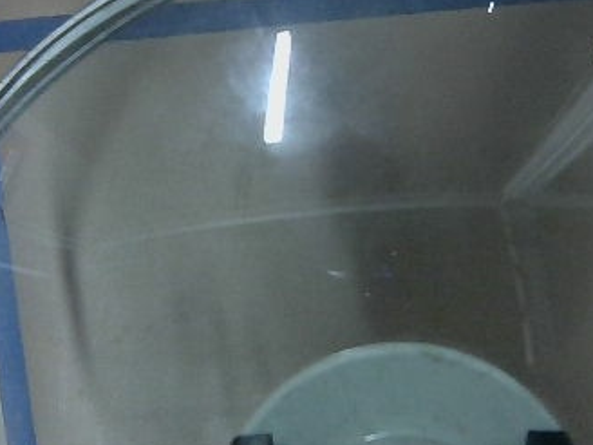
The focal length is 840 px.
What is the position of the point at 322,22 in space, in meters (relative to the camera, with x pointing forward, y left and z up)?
(0.255, -0.008, 0.062)

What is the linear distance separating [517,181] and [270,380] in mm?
102

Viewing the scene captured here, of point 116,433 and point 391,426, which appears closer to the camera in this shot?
point 391,426

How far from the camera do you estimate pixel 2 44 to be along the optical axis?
0.268 meters

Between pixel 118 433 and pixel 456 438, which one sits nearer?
pixel 456 438

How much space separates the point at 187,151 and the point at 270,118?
0.028 metres

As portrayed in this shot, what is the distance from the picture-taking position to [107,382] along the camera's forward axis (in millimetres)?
281

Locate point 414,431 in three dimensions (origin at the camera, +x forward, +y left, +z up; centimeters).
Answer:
(15.2, -2.1, -3.8)

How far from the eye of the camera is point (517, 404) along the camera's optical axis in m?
0.159

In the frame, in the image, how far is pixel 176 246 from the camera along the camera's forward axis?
27.1cm

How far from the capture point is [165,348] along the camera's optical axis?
10.91 inches

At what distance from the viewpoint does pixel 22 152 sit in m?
0.270

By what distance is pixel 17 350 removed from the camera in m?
0.283

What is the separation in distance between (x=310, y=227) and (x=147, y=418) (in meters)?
0.084

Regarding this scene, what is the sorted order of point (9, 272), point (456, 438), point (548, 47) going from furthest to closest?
point (9, 272)
point (548, 47)
point (456, 438)

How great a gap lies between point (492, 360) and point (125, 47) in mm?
153

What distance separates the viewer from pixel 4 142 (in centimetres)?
26.9

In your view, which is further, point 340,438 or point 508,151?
point 508,151

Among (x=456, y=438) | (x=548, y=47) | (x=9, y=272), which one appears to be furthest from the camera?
(x=9, y=272)

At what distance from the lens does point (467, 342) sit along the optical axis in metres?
0.268

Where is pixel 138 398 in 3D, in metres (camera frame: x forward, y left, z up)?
(0.281, 0.052, -0.058)

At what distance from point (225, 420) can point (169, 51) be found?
121mm

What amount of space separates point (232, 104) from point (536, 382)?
13.1 centimetres
